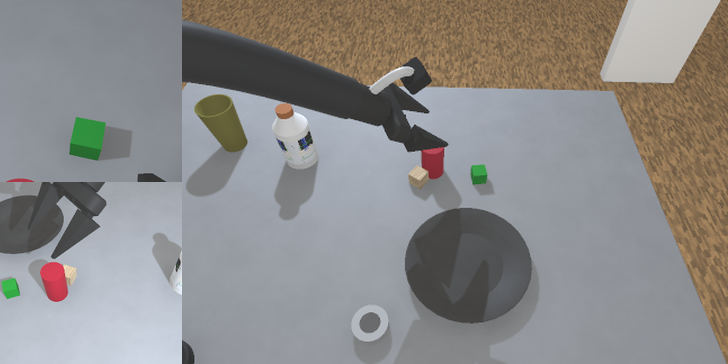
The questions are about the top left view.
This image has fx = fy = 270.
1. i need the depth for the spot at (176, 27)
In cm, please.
37.9
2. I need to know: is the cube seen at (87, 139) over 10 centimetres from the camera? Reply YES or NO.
YES.
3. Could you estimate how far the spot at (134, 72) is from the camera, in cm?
33.1
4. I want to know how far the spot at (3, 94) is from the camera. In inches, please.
11.7
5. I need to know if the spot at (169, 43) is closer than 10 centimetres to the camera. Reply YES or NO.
NO.
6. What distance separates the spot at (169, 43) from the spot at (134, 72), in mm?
65
